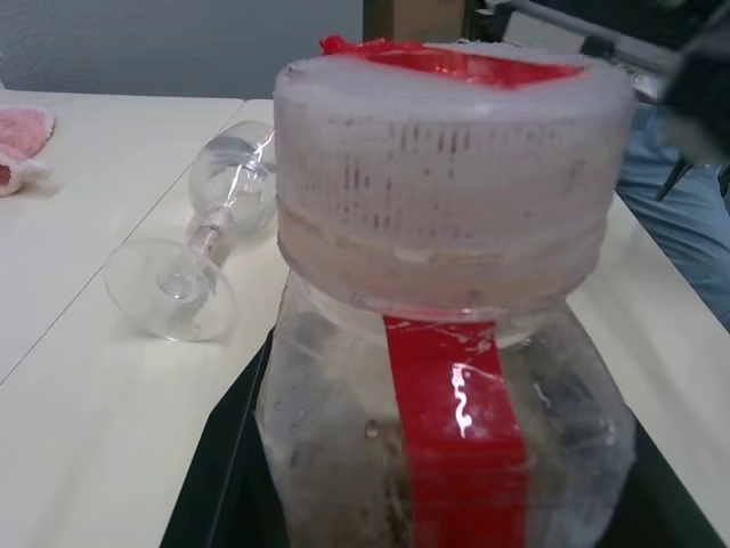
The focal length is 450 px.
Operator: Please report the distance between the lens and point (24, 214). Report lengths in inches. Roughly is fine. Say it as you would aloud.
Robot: Fourteen inches.
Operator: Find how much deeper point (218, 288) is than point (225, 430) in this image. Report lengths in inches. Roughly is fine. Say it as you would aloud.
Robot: Seven inches.
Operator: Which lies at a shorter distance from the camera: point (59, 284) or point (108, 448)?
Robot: Point (108, 448).
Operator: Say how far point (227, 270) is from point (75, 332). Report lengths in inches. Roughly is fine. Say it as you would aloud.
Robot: Four inches.
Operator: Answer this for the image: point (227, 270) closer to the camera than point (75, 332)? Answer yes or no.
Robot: No.
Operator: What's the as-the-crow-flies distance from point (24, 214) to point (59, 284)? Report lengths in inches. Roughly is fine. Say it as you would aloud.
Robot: Four inches.
